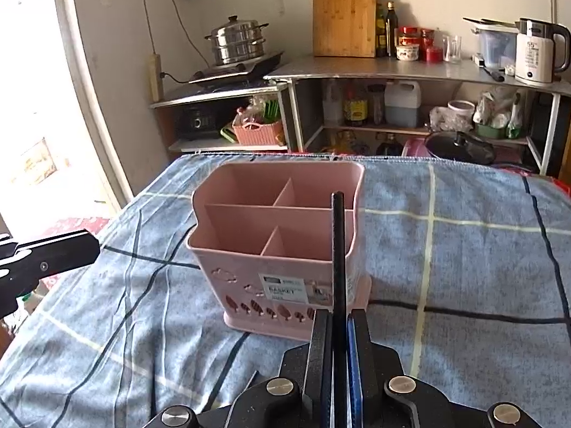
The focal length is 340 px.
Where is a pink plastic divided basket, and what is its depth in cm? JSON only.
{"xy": [270, 287], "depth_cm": 27.8}
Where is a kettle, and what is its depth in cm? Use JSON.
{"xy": [536, 45], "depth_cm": 84.1}
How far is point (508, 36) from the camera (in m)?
1.017
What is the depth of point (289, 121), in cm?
130.1
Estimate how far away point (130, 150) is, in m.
1.330
